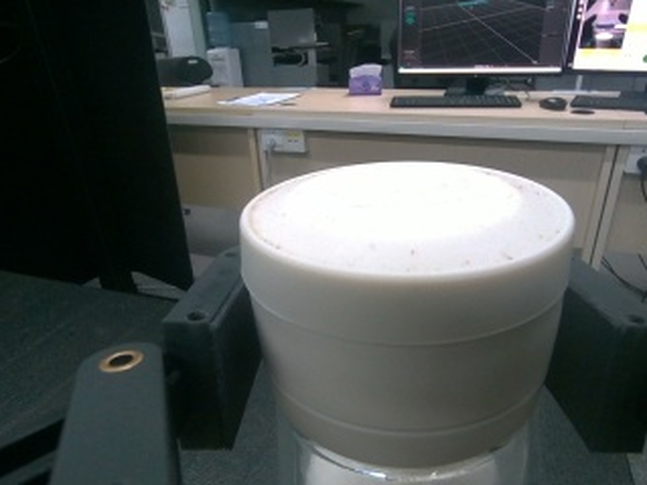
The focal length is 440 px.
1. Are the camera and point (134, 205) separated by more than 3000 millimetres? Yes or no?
No.
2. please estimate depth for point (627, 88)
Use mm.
Roughly 1478 millimetres.
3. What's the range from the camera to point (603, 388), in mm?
Point (603, 388) sits about 67 millimetres away.
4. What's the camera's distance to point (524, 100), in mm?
Estimated at 1503 millimetres.
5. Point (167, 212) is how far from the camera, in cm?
Point (167, 212) sits about 148.3 centimetres away.
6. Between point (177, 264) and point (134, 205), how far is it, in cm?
Around 24.2 centimetres.
